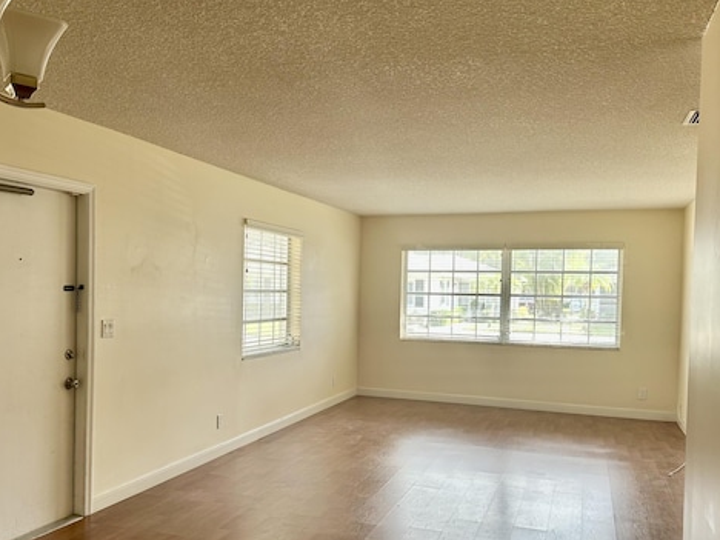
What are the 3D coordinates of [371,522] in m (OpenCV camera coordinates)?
(0.07, 1.50, 3.71)

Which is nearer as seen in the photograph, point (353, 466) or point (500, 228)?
point (353, 466)

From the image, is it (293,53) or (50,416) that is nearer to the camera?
(293,53)

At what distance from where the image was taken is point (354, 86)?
9.96ft

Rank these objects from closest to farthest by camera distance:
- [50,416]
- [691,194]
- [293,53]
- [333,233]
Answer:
[293,53], [50,416], [691,194], [333,233]

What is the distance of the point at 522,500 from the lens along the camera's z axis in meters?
4.19

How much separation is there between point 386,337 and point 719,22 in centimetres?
627

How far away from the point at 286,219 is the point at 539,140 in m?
2.85

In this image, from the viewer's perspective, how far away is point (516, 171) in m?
5.09

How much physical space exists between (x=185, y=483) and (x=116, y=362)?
1040 millimetres

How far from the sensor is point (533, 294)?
755cm

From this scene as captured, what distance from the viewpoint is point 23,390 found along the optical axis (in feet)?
11.1

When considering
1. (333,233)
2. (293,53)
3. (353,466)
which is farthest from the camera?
(333,233)

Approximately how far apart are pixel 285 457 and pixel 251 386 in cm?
78

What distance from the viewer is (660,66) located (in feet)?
9.03

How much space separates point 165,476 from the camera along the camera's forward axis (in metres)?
4.40

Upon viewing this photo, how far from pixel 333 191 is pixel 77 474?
11.5 feet

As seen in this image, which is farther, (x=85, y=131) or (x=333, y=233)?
(x=333, y=233)

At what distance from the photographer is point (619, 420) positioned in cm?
693

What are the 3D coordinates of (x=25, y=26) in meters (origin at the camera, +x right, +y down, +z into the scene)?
(-0.84, -0.61, 1.62)

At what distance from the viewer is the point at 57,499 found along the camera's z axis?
361 centimetres

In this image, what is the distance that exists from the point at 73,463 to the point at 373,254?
16.6 ft

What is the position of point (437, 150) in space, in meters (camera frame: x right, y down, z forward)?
(0.52, -0.80, 4.36)
